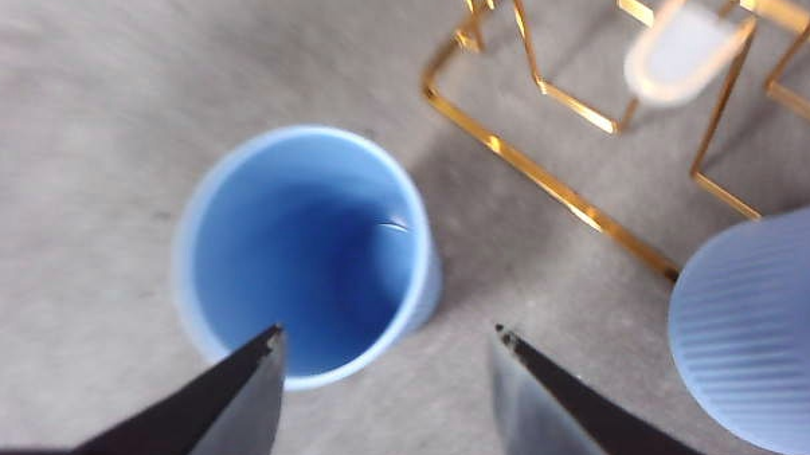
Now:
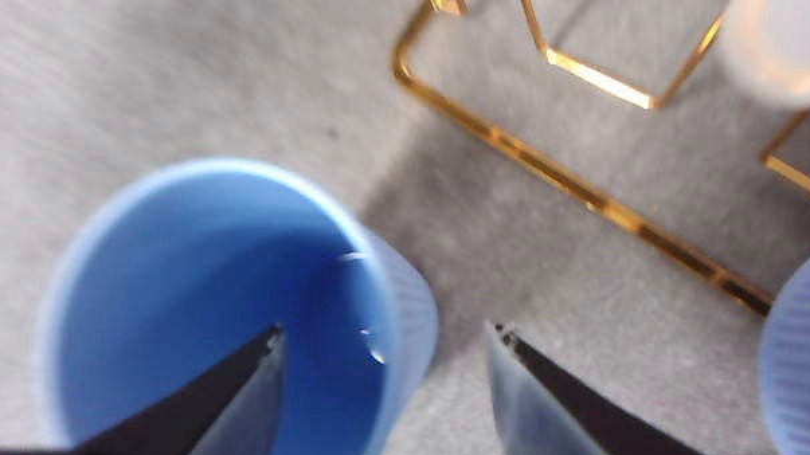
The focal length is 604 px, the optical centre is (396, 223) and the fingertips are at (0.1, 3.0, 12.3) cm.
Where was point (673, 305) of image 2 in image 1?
[620, 279]
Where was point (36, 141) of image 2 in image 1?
[129, 120]
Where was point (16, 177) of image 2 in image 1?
[109, 147]
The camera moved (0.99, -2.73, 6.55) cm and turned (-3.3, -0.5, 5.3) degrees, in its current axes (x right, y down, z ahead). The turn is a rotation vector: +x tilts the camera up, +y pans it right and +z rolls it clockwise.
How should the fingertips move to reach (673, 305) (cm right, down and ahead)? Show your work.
In image 1: (620, 279)
Lens distortion: small
Without the rotation = (620, 279) rotated by (3.3, 0.5, -5.3) degrees = (628, 223)
Parallax in y = 223 - 305 = -82 px
Pixels from centre = 223 - 223 = 0 px
Depth = (focal length * move down - pixels from centre * move ahead) / parallax = (604 * (-2.73) - 0 * 6.55) / (-82) = (-1648.92 - 0) / (-82) = -1648.92 / (-82) = 20.1 cm
Right of the camera = (x - centre x) * depth / focal length = (673 - 396) * 20.1 / 604 = 9.2 cm
Down from the camera = (y - centre y) * depth / focal length = (305 - 223) * 20.1 / 604 = 2.7 cm
Offset = (right, down, depth) - fingertips = (9.2, 2.7, 20.1) - (0.1, 3.0, 12.3) = (9.1, -0.3, 7.8) cm
Would closing now pinch that exact spot? no
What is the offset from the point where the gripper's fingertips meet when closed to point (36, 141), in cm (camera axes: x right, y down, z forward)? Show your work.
In image 1: (129, 120)
Lens distortion: small
Without the rotation = (129, 120) rotated by (3.3, 0.5, -5.3) degrees = (123, 110)
Parallax in x = 123 - 36 = 87 px
Pixels from centre = 123 - 396 = -273 px
Depth = (focal length * move right - pixels from centre * move ahead) / parallax = (604 * 0.99 - (-273) * 6.55) / 87 = (597.96 - (-1788.15)) / 87 = 2386.11 / 87 = 27.4 cm
Right of the camera ~ -16.1 cm
Down from the camera ~ -3.7 cm
Offset = (right, down, depth) - fingertips = (-16.1, -3.7, 27.4) - (0.1, 3.0, 12.3) = (-16.2, -6.7, 15.1) cm
Would closing now pinch that exact spot? no
